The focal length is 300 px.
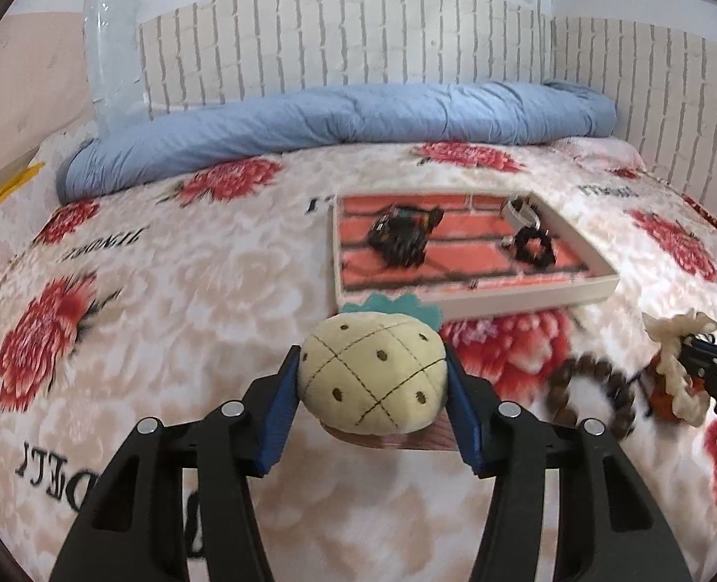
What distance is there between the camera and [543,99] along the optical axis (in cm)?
69.8

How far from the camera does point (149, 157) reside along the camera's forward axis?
62.0 cm

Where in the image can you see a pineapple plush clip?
(370, 372)

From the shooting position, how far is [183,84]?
2.686 ft

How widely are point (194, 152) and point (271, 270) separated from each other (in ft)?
1.845

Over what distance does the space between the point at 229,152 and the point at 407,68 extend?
0.796m

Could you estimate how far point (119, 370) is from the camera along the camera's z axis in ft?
0.724

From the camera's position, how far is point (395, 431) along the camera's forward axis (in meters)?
0.091

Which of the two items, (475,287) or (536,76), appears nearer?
(475,287)

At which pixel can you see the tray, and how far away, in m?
[527,299], 0.256 m

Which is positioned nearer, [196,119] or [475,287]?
[475,287]

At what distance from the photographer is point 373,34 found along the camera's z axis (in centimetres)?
84.1

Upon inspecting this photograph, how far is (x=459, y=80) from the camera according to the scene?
999mm

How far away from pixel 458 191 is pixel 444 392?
403mm

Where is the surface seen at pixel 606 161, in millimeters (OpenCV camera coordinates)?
(819, -418, 676)

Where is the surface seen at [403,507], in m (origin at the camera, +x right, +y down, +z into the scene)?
(0.026, 0.135, 0.151)

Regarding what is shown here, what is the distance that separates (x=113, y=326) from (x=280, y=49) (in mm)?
1092

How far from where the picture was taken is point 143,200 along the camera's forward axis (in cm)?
56.5

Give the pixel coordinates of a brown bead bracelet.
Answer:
(590, 386)

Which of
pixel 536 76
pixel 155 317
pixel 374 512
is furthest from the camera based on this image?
pixel 536 76
